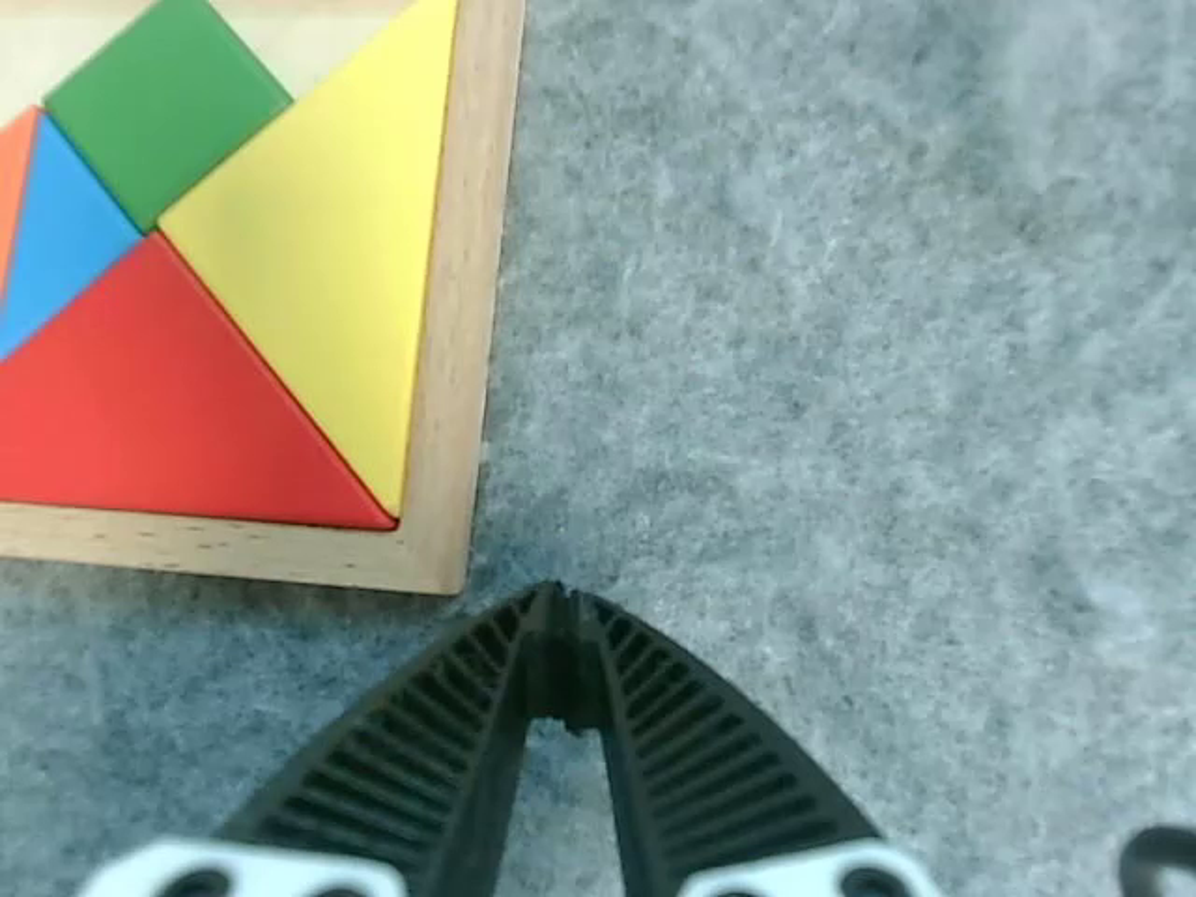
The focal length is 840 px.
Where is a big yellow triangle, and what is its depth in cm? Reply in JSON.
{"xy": [305, 232], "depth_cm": 14.2}
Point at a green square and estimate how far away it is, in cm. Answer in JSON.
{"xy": [159, 107], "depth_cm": 14.8}
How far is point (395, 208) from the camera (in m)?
0.142
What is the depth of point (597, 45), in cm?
15.3
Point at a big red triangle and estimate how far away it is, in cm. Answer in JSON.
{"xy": [139, 406], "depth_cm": 14.0}
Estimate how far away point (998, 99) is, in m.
0.144
